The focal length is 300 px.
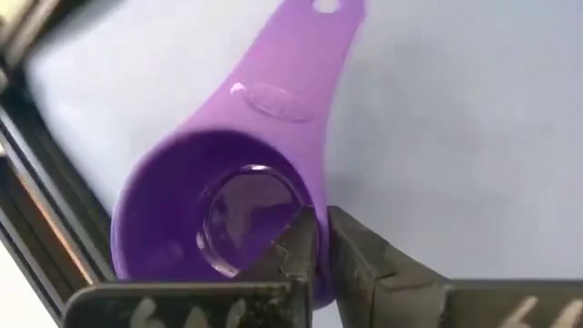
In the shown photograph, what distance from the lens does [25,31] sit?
22.4cm

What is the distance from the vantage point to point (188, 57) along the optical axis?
19.9 centimetres

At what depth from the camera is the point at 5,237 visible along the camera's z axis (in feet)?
0.921

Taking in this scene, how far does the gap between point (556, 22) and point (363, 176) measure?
0.376 ft

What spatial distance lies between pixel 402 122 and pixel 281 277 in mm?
130

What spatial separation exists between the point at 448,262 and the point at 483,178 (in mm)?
52

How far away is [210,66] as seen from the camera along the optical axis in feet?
0.640

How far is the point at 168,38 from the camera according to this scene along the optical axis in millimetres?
200

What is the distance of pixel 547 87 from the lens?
14.0 centimetres

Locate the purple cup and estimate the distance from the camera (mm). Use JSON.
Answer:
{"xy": [228, 200], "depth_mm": 137}

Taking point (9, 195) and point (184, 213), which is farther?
point (9, 195)

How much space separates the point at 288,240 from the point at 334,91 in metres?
0.111

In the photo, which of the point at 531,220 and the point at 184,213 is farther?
the point at 531,220

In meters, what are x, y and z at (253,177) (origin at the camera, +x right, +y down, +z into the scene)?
(-0.019, 0.005, 0.140)

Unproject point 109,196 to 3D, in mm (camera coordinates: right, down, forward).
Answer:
(-155, 25, 246)

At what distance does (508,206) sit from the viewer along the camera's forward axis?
6.06 inches

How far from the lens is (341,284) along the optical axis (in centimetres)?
8.0
